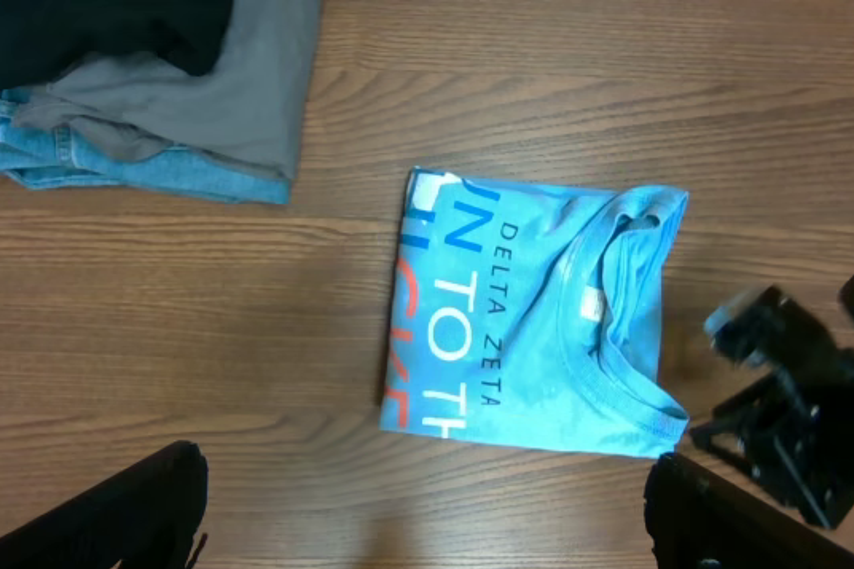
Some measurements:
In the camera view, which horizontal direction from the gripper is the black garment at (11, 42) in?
left
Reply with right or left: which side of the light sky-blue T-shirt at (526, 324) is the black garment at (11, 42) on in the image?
left
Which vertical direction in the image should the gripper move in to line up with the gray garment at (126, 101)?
up
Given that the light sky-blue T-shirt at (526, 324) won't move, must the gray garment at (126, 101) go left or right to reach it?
right
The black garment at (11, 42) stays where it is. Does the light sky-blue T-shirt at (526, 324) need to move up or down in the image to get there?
up
